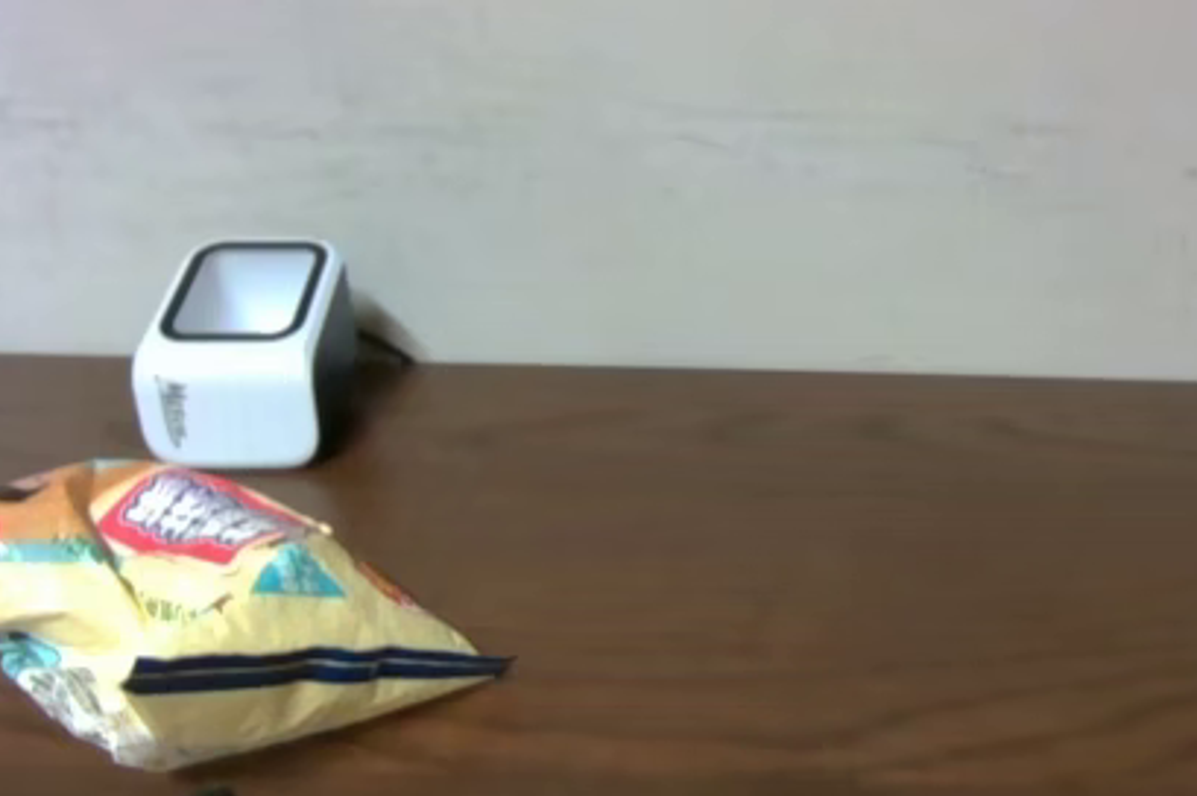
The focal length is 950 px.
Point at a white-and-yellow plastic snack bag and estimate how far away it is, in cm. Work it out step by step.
Position in the image: (191, 627)
Edge pixels: (71, 728), (247, 490)
Apparent span = sqrt((247 - 71)**2 + (728 - 490)**2) = 296 px
True span ~ 9.5 cm
Distance from the camera = focal length * true span / apparent span = 950 * 9.5 / 296 = 30.5 cm
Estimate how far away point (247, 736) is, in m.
0.304
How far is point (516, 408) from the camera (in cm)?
56.3
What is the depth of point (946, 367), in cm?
61.2
